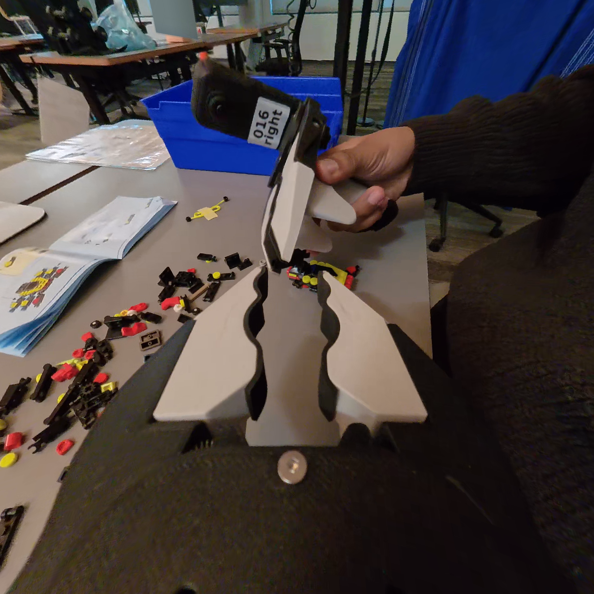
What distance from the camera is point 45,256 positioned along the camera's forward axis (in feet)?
0.890

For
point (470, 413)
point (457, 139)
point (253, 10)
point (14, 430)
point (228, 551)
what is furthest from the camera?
point (253, 10)

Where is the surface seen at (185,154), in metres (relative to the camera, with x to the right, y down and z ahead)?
(-0.194, -0.248, 0.434)

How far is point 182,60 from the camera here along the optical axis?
2185 mm

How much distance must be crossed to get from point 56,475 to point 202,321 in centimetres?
16.9

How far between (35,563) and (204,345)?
0.052m

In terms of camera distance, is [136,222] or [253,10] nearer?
[136,222]

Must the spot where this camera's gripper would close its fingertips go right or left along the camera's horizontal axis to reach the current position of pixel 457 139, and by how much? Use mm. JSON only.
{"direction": "right", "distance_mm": 163}

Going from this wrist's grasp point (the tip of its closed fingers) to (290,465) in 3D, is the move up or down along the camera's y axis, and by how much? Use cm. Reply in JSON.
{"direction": "down", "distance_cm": 5.0}

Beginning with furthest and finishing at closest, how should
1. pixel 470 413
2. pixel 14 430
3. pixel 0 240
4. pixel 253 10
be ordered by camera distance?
1. pixel 253 10
2. pixel 0 240
3. pixel 14 430
4. pixel 470 413

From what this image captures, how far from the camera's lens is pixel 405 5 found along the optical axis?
3538mm

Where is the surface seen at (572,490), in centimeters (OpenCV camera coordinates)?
(11.9, 8.3, 10.8)

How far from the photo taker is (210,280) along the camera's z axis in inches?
10.51

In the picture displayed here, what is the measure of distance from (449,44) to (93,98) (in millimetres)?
2334

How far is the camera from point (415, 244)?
0.996ft

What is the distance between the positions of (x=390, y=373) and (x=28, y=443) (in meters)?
0.245

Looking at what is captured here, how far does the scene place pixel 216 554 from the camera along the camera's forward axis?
0.040 m

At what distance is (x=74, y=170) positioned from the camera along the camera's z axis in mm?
466

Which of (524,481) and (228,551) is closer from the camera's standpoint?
(228,551)

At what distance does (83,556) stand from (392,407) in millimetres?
65

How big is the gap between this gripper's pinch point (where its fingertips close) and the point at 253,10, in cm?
643.7

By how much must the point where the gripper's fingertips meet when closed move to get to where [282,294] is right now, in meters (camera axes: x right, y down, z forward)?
(-0.015, 0.012, 0.102)

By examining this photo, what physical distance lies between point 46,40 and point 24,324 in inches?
107.38

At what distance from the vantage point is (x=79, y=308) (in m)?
0.247

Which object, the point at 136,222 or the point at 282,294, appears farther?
the point at 136,222

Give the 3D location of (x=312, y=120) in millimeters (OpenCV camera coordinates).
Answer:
(11, -120, 170)

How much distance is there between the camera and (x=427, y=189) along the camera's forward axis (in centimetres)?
28.2
